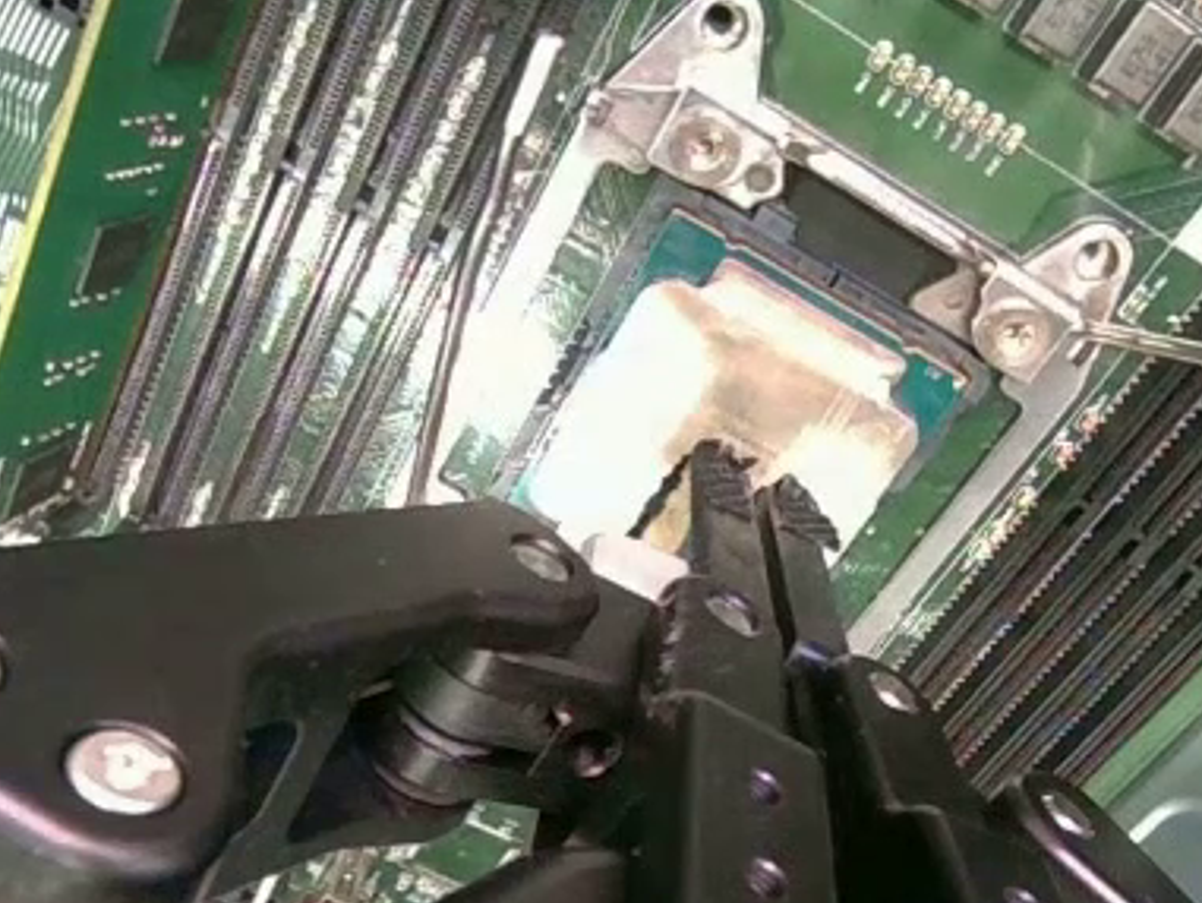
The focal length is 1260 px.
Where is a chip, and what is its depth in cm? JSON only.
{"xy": [121, 244], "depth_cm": 14.9}
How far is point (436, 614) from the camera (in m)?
0.098
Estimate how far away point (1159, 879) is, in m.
0.116
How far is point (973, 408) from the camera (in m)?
0.172
